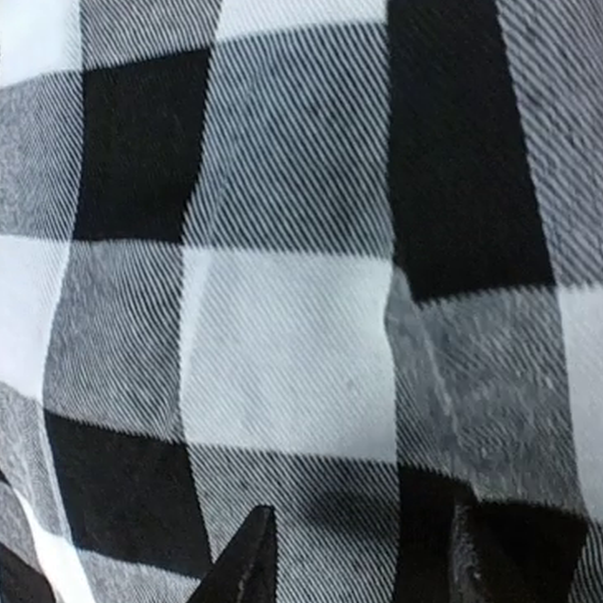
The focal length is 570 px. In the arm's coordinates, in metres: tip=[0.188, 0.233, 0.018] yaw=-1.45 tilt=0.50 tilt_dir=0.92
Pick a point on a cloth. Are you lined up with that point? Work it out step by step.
Cloth: at (253, 162)
Spot straight below the gripper: (368, 522)
Offset right in the image ≈ -0.021 m
Offset up in the image ≈ 0.066 m
Image right, in the arm's axes = (cos(yaw), sin(yaw)) = (cos(-1.45), sin(-1.45)) = (0.121, -0.993)
Image up, in the arm's axes = (-sin(yaw), cos(yaw)) = (0.993, 0.121)
Move = offset right × image right + offset up × image up = -0.021 × (0.121, -0.993) + 0.066 × (0.993, 0.121) = (0.063, 0.029) m
Target = tip + move = (0.188, 0.233) + (0.063, 0.029) = (0.251, 0.262) m
Distance to move = √(0.063² + 0.029²) = 0.069 m
Lined up (within 0.02 m)? 0.069 ≥ 0.02, so no
